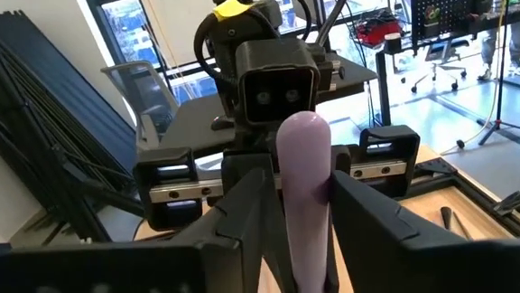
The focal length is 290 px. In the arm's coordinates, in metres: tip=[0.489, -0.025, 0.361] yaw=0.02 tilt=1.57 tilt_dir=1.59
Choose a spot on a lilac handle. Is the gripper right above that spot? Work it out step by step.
Lilac handle: pixel (304, 184)
Going straight down, the gripper lands at: (315, 230)
Gap right in the image ≈ 0.000 m
Gap up in the image ≈ -0.006 m, after correcting for the viewing angle (in raw pixels, the point is above the landing spot)
Image right, in the arm's axes = (cos(yaw), sin(yaw)) = (cos(0.02), sin(0.02)) = (1.000, 0.020)
Image up, in the arm's axes = (-sin(yaw), cos(yaw)) = (-0.020, 1.000)
Move = gap right × image right + gap up × image up = 0.000 × (1.000, 0.020) + (-0.006) × (-0.020, 1.000) = (0.000, -0.006) m
Target = tip + move = (0.489, -0.025) + (0.000, -0.006) = (0.489, -0.031) m
Distance to move = √(0.000² + (-0.006)²) = 0.006 m
Lined up (within 0.02 m)? 0.006 < 0.02, so yes
